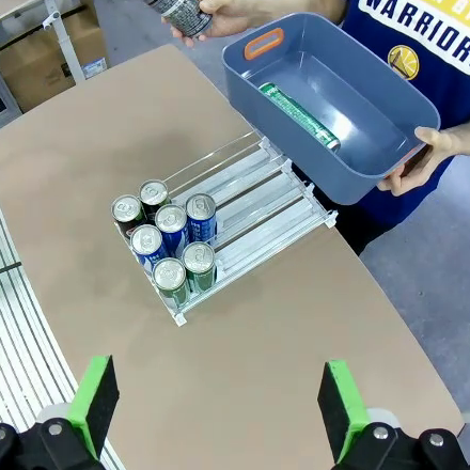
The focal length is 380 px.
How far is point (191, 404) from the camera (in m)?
0.654
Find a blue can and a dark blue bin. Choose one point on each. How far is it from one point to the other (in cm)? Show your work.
Blue can: pixel (146, 239), depth ~ 60.6 cm
Dark blue bin: pixel (373, 109), depth ~ 53.6 cm
Difference across the image ~ 41.1 cm
Depth difference = 60.6 - 53.6 = 7.0 cm
Straight-line distance = sqrt(difference across the image**2 + depth difference**2) = sqrt(41.1**2 + 7.0**2) = 41.7 cm
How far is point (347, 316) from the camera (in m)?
0.700
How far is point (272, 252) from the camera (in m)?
0.742
